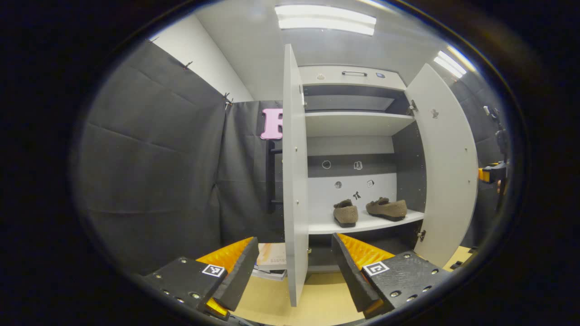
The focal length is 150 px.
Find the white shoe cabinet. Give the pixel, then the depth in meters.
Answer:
(357,123), 0.574 meters

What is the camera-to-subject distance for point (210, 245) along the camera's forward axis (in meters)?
0.78

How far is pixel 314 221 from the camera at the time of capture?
55.7 cm

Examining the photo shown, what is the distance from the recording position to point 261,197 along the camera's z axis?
1.06 meters

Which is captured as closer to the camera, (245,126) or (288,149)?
(288,149)

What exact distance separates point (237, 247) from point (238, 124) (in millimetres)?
1249

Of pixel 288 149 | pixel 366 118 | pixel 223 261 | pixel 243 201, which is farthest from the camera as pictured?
pixel 243 201

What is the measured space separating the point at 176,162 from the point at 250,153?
0.59m

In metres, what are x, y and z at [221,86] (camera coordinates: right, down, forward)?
(-0.982, -1.277, 1.587)

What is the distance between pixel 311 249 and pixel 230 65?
292.1 centimetres

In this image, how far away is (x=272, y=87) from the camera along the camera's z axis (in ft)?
8.32

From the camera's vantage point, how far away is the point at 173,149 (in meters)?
0.68

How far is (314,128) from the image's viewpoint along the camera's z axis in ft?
2.16

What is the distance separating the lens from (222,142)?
3.660 ft

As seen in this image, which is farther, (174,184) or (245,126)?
(245,126)

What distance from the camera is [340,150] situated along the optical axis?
757 mm

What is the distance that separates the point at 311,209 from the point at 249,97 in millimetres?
2775

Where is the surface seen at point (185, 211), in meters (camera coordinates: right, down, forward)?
(-0.670, 0.333, 0.694)
